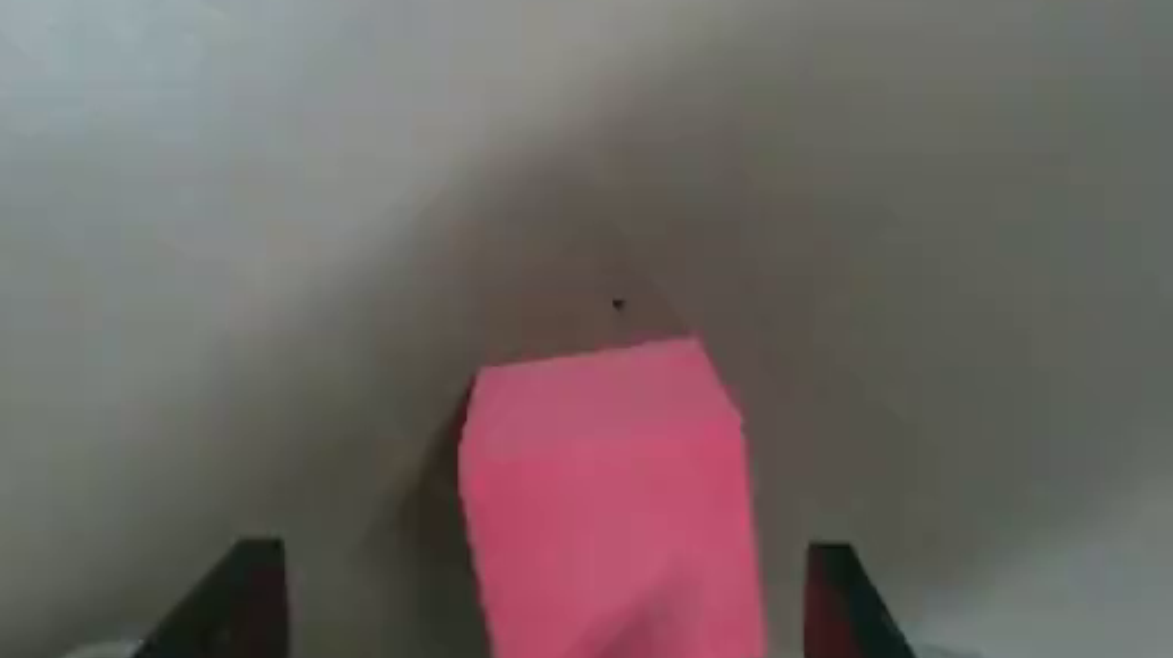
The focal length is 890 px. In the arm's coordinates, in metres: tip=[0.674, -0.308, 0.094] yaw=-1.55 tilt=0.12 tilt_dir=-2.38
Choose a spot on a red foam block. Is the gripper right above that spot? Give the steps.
Red foam block: pixel (611, 513)
Where the gripper would land: (549, 478)
Offset right in the image ≈ 0.013 m
Offset up in the image ≈ -0.008 m
Image right, in the arm's axes = (cos(yaw), sin(yaw)) = (cos(-1.55), sin(-1.55)) = (0.021, -1.000)
Image up, in the arm's axes = (-sin(yaw), cos(yaw)) = (1.000, 0.021)
Move = offset right × image right + offset up × image up = 0.013 × (0.021, -1.000) + (-0.008) × (1.000, 0.021) = (-0.008, -0.013) m
Goal = tip + move = (0.674, -0.308) + (-0.008, -0.013) = (0.666, -0.321) m
Length of the move = √((-0.008)² + (-0.013)²) = 0.015 m
Lined up (within 0.02 m)? 0.015 < 0.02, so yes
